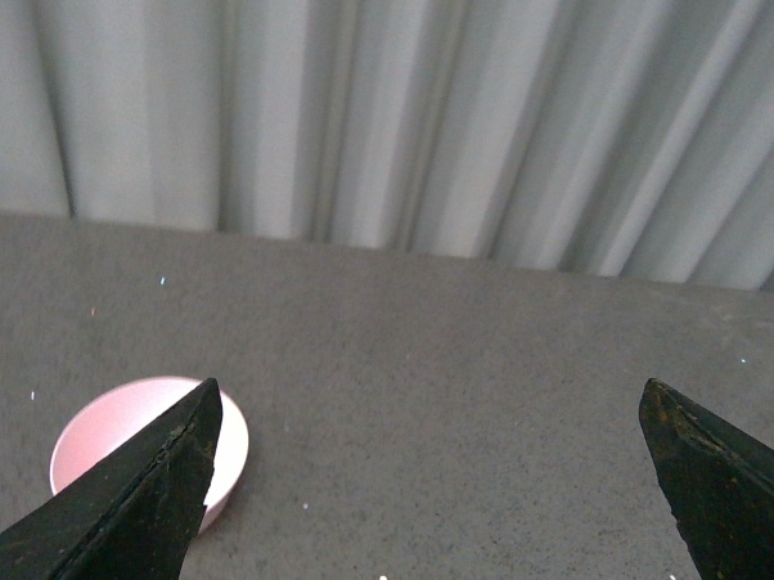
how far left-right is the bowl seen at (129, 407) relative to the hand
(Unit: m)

left by 0.191 m

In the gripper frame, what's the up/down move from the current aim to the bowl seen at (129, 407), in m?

down by 0.201 m

